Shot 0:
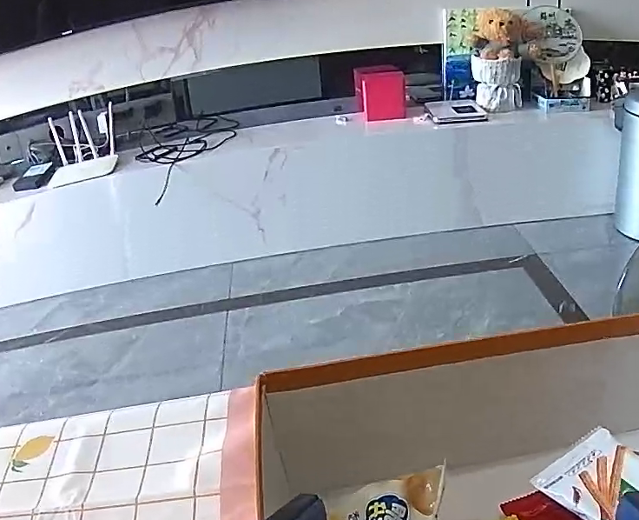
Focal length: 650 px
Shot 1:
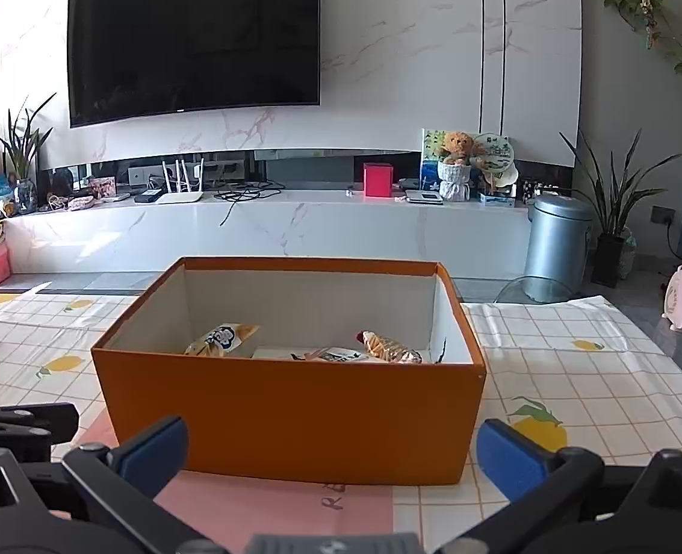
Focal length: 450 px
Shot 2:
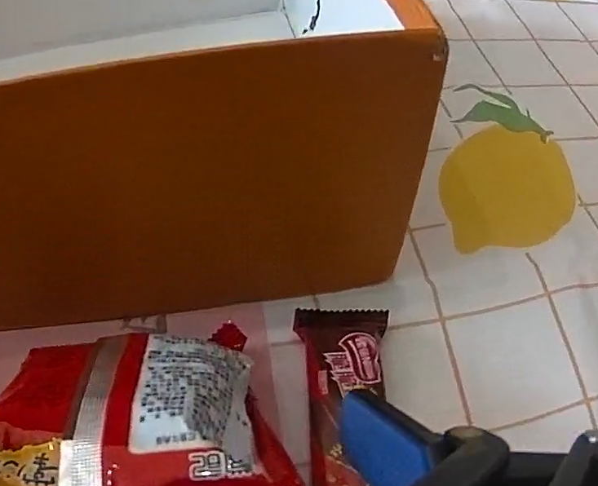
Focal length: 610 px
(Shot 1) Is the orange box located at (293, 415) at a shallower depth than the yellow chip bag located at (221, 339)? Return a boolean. True
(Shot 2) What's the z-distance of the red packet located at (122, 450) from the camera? 0.12 m.
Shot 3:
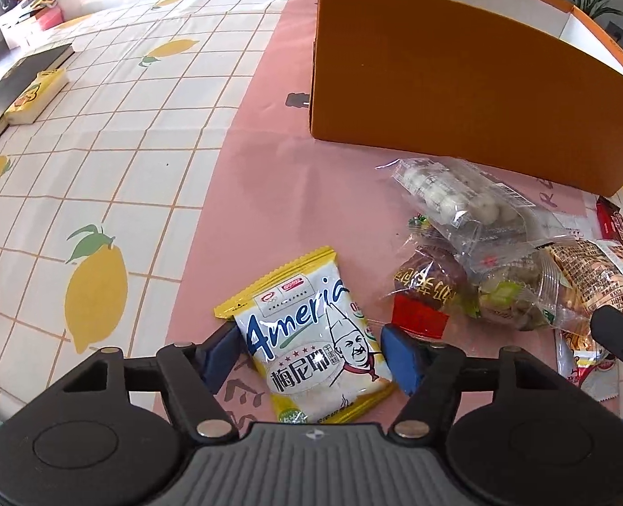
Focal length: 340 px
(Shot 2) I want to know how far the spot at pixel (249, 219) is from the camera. 0.20 m.
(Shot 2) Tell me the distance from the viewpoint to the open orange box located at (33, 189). 0.17 m.
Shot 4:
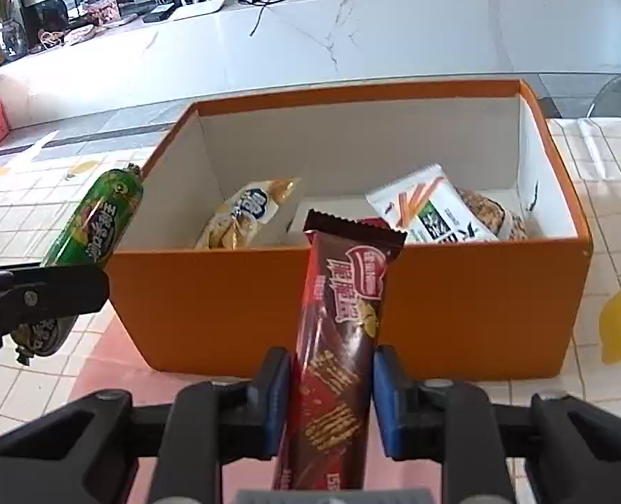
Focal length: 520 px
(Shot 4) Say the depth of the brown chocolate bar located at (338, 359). 0.13 m.
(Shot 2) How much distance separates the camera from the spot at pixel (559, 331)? 0.23 m.
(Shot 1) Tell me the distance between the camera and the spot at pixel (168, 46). 1.66 m.
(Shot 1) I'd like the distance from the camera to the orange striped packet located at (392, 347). 0.43 m.
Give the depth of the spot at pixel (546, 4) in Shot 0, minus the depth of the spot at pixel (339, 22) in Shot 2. 1.48 m.
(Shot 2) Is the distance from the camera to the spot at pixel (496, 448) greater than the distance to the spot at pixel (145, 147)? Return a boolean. False
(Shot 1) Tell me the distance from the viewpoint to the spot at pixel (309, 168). 1.98 m.
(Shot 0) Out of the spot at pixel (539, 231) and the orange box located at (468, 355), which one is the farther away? The spot at pixel (539, 231).
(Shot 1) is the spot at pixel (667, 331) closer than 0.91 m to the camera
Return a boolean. False
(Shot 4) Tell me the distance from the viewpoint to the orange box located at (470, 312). 0.28 m.
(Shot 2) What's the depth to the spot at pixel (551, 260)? 0.26 m.
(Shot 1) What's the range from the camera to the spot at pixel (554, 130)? 1.83 m.
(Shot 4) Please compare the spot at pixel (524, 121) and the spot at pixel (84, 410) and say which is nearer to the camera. The spot at pixel (84, 410).
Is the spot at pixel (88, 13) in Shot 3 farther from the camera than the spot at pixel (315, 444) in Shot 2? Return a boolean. True
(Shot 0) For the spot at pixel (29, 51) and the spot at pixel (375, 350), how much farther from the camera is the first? 0.38 m.
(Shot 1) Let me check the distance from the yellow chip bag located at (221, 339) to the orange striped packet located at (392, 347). 0.17 m.
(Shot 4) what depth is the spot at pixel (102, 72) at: 1.81 m.
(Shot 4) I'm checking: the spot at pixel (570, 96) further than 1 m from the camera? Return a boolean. True
